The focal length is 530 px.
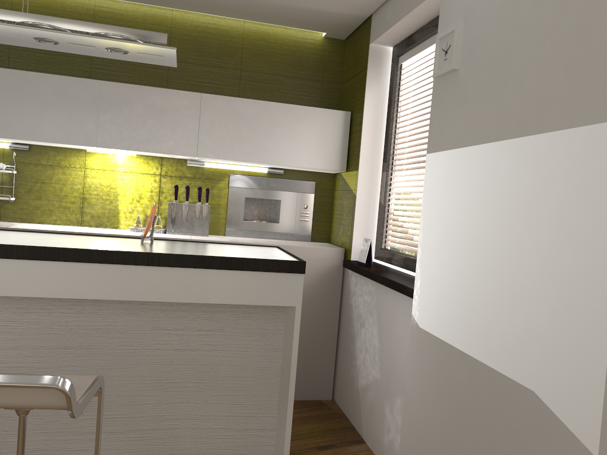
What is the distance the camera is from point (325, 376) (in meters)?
3.72

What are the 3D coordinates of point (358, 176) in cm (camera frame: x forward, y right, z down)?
(358, 37, -35)

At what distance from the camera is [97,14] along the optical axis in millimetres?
3665

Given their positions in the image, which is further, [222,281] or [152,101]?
[152,101]

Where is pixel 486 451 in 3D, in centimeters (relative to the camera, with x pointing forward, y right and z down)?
(175, 61, 75)

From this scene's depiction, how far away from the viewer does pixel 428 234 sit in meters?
2.26

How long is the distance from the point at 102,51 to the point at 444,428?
2.16 meters

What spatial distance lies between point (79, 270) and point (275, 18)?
245cm

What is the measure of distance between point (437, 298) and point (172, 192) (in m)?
2.34

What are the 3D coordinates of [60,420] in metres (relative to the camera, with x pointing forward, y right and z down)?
(2.25, -1.04, 0.83)

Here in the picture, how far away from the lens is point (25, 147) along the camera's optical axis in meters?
3.58

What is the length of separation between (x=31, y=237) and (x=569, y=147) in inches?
84.2

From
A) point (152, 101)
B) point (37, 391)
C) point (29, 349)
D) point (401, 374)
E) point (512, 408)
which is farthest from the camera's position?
point (152, 101)

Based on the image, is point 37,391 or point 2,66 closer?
point 37,391

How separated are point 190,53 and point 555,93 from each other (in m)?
2.90

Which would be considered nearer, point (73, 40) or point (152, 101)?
point (73, 40)

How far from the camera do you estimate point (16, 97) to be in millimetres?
3283

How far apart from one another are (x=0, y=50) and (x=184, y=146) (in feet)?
4.61

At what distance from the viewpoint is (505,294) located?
171 cm

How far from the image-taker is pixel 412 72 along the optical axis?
38.6 feet

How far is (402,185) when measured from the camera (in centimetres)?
334

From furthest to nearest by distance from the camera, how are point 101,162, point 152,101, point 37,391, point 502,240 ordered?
point 101,162
point 152,101
point 502,240
point 37,391

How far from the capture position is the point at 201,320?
7.73 feet
